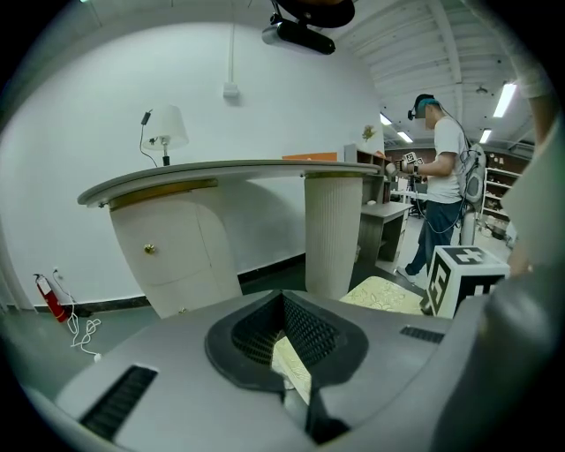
How far is the surface at 251,271 from where the picture was taken (centimetres)? Spell it out. One hundred one centimetres
Find the distance between the surface at 182,303 and the camera. Use centimetres. Spell it out. Thirty-three centimetres
Tell me how far into the scene the surface at 373,282 sits, measured from the camera. Use centimetres. Spell it out. Thirty-two centimetres
What distance is the surface at 290,246 from the camera at (centimetres)? Spell it out. One hundred thirteen centimetres
